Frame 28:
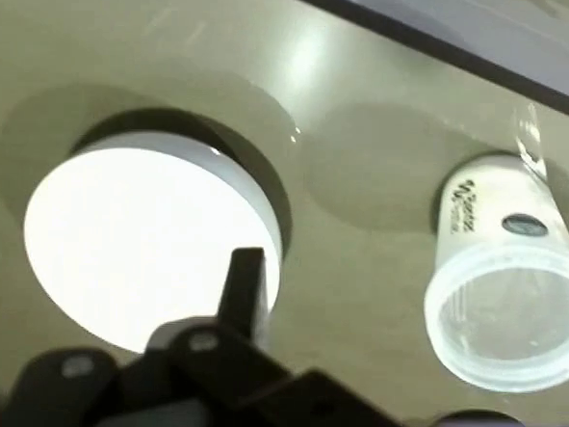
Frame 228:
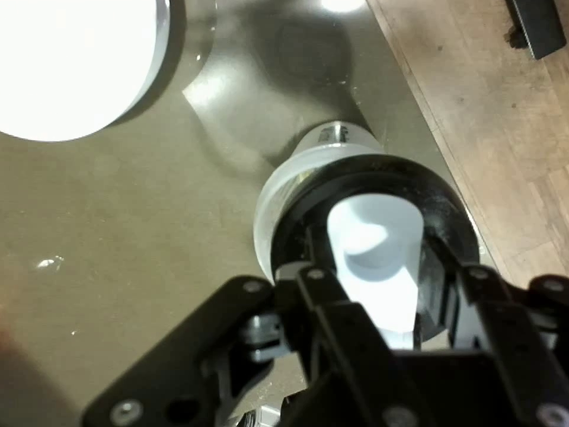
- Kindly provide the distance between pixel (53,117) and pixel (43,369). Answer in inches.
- 12.1 inches
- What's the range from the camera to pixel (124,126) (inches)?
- 13.8 inches
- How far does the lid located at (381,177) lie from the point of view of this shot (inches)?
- 6.7 inches
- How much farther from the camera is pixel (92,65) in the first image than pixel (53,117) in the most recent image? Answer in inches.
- 7.3 inches
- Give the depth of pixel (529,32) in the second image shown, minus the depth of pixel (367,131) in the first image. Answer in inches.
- 24.8 inches
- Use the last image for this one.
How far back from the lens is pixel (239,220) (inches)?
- 14.6 inches
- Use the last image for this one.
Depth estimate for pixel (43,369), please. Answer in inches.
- 18.2 inches
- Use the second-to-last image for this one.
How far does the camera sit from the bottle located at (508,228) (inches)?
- 14.5 inches
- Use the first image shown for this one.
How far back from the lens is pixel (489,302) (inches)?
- 14.8 inches
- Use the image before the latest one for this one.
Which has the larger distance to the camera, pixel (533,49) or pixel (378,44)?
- pixel (533,49)
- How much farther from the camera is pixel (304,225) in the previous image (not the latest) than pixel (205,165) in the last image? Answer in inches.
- 6.0 inches
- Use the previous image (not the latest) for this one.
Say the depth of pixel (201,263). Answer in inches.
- 17.9 inches
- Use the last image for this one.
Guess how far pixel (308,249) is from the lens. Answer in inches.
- 5.8 inches
